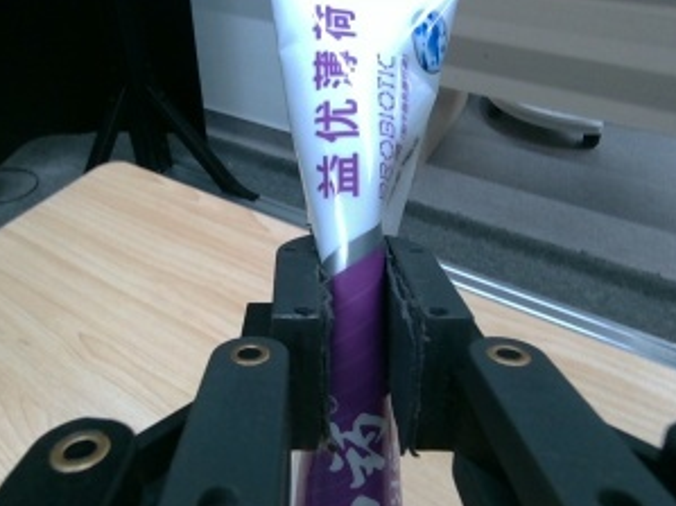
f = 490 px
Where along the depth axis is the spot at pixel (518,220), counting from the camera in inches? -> 56.3 inches.
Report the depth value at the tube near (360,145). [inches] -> 3.7 inches.
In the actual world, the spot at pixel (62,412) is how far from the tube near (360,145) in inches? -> 11.9 inches.
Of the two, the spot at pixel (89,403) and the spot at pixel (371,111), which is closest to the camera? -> The spot at pixel (371,111).
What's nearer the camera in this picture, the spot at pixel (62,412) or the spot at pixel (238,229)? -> The spot at pixel (62,412).
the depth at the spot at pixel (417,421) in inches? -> 3.1 inches.
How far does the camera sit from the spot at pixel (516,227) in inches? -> 55.4 inches.
